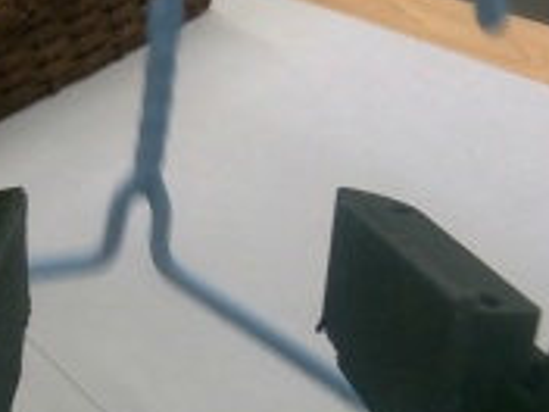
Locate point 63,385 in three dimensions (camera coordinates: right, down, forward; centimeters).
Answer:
(-8.0, 6.9, 25.1)

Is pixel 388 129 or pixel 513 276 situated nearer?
pixel 513 276

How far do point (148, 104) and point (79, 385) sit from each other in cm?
16.8

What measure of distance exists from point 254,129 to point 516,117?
0.133m

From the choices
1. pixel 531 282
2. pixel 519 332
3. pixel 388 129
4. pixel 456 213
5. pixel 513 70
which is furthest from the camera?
pixel 513 70

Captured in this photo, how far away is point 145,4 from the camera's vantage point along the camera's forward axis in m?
0.408

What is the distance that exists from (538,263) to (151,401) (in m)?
0.172

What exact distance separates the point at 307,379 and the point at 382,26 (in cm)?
26.1

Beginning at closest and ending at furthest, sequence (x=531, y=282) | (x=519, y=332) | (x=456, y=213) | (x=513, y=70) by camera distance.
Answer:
(x=519, y=332) → (x=531, y=282) → (x=456, y=213) → (x=513, y=70)

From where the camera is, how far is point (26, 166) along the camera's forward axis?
0.339 meters

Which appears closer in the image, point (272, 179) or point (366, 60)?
point (272, 179)

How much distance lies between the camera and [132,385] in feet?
0.833

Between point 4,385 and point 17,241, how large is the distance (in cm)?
1.9

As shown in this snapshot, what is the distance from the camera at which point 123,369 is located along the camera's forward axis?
258 millimetres

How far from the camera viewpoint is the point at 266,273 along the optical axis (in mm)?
299

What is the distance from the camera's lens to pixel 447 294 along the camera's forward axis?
7.9 centimetres

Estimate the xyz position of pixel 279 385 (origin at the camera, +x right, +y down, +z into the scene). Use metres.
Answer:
(0.001, 0.067, 0.260)

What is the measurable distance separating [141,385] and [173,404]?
14mm

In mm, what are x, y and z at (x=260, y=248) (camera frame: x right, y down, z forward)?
(-8, 19, 310)

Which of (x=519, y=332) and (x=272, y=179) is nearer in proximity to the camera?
(x=519, y=332)

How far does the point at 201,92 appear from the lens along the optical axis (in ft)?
1.287

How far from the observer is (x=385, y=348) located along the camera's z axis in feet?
0.301

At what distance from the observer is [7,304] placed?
8.0 centimetres
